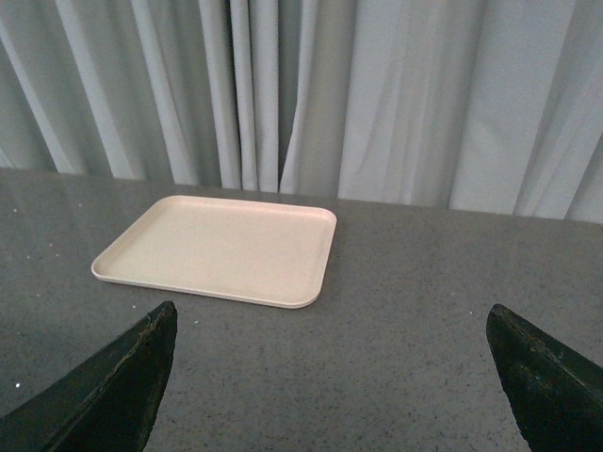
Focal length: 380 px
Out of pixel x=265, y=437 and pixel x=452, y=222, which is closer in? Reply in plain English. Of pixel x=265, y=437 and pixel x=452, y=222, the camera is closer to pixel x=265, y=437.
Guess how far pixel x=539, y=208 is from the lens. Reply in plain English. Pixel x=539, y=208 lies at roughly 603 mm from the camera.
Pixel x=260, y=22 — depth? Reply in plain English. Seen from the camera, pixel x=260, y=22 lies at a depth of 532 mm.
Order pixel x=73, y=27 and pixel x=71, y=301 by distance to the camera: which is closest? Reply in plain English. Looking at pixel x=73, y=27 and pixel x=71, y=301, the camera sits closer to pixel x=71, y=301.
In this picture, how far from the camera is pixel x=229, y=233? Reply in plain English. From where the picture was taken, pixel x=229, y=233 is about 581 mm away.
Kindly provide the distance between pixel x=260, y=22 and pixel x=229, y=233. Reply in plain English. The segment joining pixel x=260, y=22 and pixel x=229, y=233 has a length of 310 mm.
